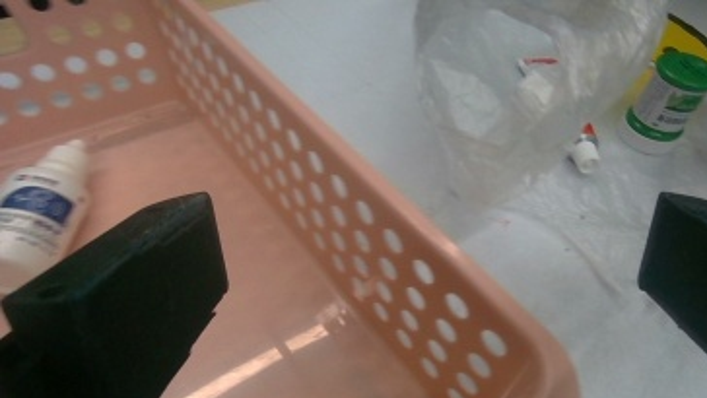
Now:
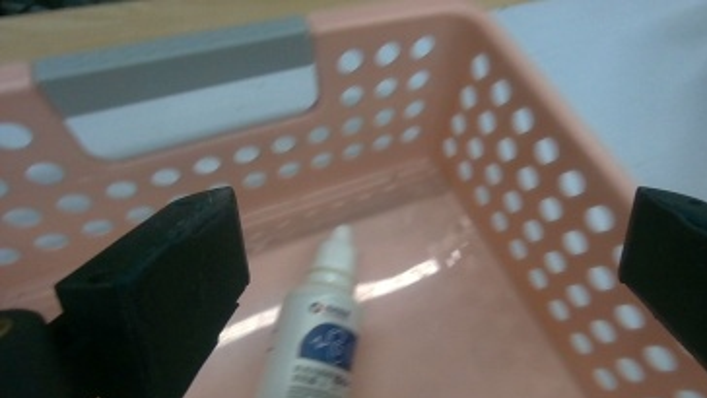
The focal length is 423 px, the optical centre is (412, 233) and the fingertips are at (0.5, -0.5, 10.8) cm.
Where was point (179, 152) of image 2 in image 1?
out of view
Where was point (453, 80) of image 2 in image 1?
[162, 28]
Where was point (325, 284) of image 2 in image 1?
[44, 168]
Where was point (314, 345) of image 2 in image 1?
[15, 199]
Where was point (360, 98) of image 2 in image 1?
[70, 38]
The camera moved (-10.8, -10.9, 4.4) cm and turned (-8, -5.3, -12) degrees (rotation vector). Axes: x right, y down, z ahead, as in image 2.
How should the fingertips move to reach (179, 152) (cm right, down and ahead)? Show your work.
In image 1: out of view, so can't triangulate
Estimated depth ≈ 14.9 cm
Right of the camera = (x - centre x) × depth / focal length = (179 - 412) × 14.9 / 423 = -8.2 cm
Down from the camera = (y - centre y) × depth / focal length = (152 - 233) × 14.9 / 423 = -2.9 cm
Offset = (right, down, depth) - fingertips = (-8.2, -2.9, 14.9) - (0.5, -0.5, 10.8) = (-8.7, -2.4, 4.1) cm
Between the fingers? no
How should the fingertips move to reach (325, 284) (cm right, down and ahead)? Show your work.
In image 1: (44, 168)
Lens distortion: small
Without the rotation = (44, 168) rotated by (8, 5.3, 12) degrees = (120, 43)
Shift in y = 43 - 284 = -241 px
Pixels from centre = 43 - 233 = -190 px
Depth = (focal length × move down - pixels from centre × move ahead) / shift = (423 × (-10.9) - (-190) × 4.4) / (-241) = (-4610.7 - (-836)) / (-241) = -3774.7 / (-241) = 15.7 cm
Right of the camera = (x - centre x) × depth / focal length = (325 - 412) × 15.7 / 423 = -3.2 cm
Down from the camera = (y - centre y) × depth / focal length = (284 - 233) × 15.7 / 423 = 1.9 cm
Offset = (right, down, depth) - fingertips = (-3.2, 1.9, 15.7) - (0.5, -0.5, 10.8) = (-3.7, 2.4, 4.9) cm
Between the fingers? no
